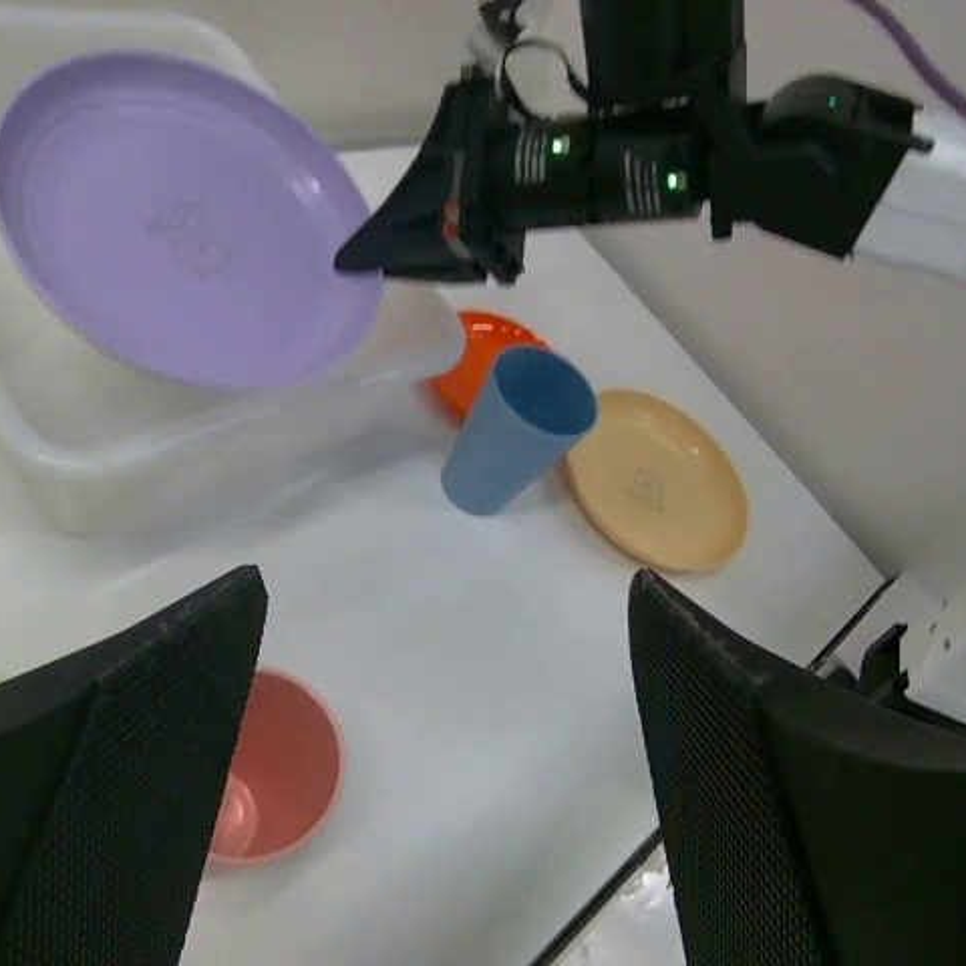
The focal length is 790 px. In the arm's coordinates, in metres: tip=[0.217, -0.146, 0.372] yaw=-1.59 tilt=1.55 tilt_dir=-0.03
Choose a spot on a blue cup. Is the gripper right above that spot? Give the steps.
Blue cup: at (502, 437)
Going straight down, the gripper lands at: (184, 910)
Error right in the image: about 0.136 m
Error up in the image: about 0.295 m
Image right, in the arm's axes = (cos(yaw), sin(yaw)) = (cos(-1.59), sin(-1.59)) = (-0.019, -1.000)
Image up, in the arm's axes = (-sin(yaw), cos(yaw)) = (1.000, -0.019)
Move = error right * image right + error up * image up = 0.136 * (-0.019, -1.000) + 0.295 * (1.000, -0.019) = (0.292, -0.142) m
Target = tip + move = (0.217, -0.146) + (0.292, -0.142) = (0.509, -0.288) m
Length of the move = sqrt(0.292^2 + (-0.142)^2) = 0.325 m
Lined up (within 0.02 m)? 0.325 >= 0.02, so no
